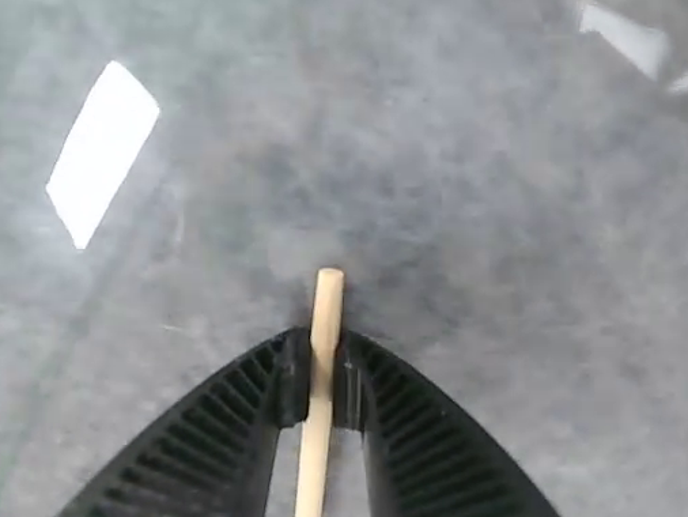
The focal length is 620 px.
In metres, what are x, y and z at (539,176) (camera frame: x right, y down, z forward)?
(0.034, -0.014, 0.108)

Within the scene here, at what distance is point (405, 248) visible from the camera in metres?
0.114

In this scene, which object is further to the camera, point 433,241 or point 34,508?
point 34,508

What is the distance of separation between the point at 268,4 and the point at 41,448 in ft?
0.334

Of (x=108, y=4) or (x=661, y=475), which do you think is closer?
(x=108, y=4)

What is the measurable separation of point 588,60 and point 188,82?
6.6 cm

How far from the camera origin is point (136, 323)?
0.394 ft

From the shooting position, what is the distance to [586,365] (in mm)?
124

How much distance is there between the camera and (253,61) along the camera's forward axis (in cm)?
10.0

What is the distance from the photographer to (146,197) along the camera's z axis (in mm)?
110

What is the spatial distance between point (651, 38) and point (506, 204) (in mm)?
35

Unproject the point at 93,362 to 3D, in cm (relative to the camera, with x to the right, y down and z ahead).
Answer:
(-5.0, 2.1, 12.4)

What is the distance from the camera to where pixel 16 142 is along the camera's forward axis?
0.346ft

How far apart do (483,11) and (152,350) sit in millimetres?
87

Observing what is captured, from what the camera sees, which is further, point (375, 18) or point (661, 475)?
point (661, 475)

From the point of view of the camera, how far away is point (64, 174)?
0.354 feet

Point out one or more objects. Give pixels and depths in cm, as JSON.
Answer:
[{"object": "wooden chopstick", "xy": [325, 305], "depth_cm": 11.6}]

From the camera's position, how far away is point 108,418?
129mm
